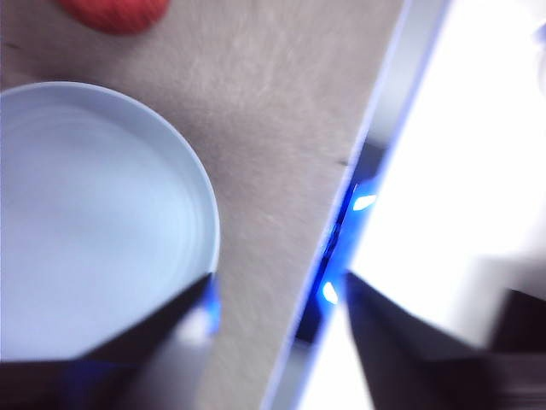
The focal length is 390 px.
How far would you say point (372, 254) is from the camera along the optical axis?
289mm

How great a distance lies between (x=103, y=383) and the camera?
6.4 cm

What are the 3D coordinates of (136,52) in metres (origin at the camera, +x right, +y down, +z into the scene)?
(-0.098, -0.106, 0.269)

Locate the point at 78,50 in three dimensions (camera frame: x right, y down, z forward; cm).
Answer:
(-13.7, -10.5, 26.4)

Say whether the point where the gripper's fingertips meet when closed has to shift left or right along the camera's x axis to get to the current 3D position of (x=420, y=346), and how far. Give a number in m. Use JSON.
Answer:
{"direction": "right", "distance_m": 0.029}

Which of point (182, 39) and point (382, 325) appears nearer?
point (382, 325)

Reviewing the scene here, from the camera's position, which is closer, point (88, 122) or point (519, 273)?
point (88, 122)

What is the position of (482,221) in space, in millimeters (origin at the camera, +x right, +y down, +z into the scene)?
(151, 12, 290)

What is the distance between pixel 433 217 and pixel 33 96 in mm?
286

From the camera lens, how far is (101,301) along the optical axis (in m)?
0.276

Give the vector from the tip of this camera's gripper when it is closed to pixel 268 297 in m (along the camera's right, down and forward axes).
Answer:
(-0.009, 0.039, 0.166)

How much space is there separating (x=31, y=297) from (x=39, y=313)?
0.012 meters

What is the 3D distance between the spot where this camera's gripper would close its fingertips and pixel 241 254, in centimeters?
16.5

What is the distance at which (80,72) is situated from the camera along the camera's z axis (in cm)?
26.6

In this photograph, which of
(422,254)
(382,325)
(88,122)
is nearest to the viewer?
(382,325)

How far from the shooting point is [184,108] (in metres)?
0.275

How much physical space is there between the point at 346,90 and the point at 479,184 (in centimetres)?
12.0

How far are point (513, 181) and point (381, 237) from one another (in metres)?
0.107

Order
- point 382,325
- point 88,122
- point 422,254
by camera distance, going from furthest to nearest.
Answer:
point 422,254 → point 88,122 → point 382,325

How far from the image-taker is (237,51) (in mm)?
276

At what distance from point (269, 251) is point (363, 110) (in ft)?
0.411

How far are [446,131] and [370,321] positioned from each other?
0.747 feet

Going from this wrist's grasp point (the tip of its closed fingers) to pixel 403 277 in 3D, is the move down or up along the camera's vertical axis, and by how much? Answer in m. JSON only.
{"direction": "down", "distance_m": 0.024}

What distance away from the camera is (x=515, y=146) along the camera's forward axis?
29.1 cm

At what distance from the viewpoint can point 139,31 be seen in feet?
0.868

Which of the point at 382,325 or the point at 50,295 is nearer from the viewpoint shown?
the point at 382,325

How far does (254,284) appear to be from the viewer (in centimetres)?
28.8
